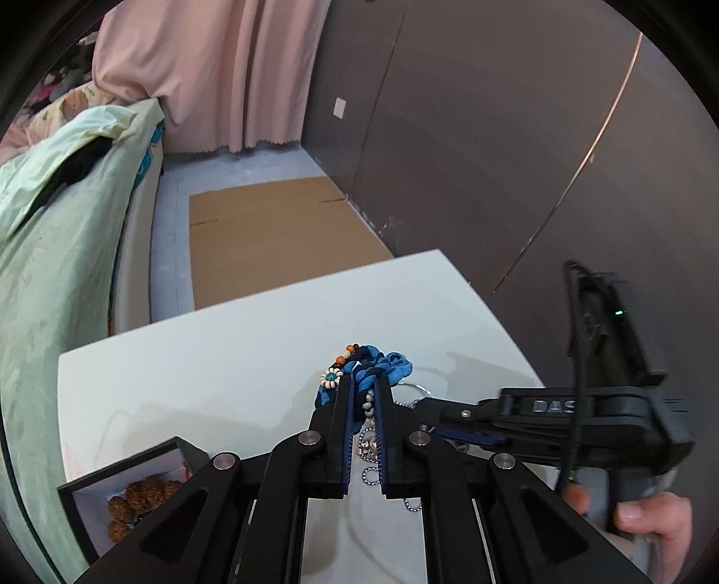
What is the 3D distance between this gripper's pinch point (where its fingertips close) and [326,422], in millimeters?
44

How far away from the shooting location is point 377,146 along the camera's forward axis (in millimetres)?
874

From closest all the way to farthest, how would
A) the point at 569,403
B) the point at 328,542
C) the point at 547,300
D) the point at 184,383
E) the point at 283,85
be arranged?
the point at 569,403, the point at 328,542, the point at 184,383, the point at 547,300, the point at 283,85

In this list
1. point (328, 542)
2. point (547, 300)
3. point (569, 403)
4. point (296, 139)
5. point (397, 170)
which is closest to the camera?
point (569, 403)

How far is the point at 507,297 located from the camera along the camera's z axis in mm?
620

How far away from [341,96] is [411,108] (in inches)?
18.98

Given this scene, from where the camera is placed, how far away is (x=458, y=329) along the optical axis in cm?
25.7

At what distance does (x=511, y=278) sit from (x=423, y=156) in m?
0.439

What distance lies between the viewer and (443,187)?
27.40 inches

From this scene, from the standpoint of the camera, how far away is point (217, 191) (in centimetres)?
102.3

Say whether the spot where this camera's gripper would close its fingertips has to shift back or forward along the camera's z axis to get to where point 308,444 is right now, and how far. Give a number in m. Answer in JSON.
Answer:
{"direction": "back", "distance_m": 0.056}

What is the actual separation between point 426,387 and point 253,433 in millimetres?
138

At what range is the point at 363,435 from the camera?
0.605 feet

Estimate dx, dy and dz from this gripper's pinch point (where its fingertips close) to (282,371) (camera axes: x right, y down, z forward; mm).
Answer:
(-59, 9, 68)

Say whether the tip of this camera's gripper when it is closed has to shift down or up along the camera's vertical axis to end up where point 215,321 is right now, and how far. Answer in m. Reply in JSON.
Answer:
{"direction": "up", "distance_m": 0.027}

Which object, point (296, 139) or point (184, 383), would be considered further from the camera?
point (296, 139)

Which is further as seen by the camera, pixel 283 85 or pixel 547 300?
pixel 283 85

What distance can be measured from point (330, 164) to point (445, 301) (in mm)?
1183

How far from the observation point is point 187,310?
67.2 cm

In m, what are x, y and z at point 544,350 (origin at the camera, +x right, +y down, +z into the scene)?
(0.437, 0.090, 0.553)

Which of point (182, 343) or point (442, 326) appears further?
point (442, 326)

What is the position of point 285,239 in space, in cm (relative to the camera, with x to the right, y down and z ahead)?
(-27.0, -25.8, 92.5)

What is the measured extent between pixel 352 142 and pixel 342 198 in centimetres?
25.9

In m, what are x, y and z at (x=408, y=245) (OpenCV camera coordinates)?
(0.157, -0.225, 0.897)

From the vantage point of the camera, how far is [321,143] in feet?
3.978

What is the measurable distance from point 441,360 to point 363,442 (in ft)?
0.329

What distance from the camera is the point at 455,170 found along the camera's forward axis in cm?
64.2
